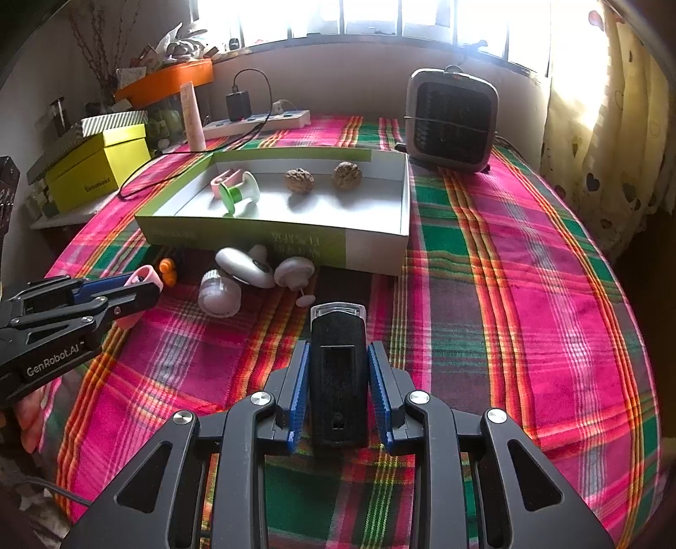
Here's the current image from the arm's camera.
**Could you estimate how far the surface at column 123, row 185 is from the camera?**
33.9 cm.

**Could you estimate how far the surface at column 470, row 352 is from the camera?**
13.5 cm.

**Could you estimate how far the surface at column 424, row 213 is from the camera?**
22.6 cm.

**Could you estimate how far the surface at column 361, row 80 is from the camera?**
49.0 cm.

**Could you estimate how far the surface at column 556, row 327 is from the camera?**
13.8 cm.

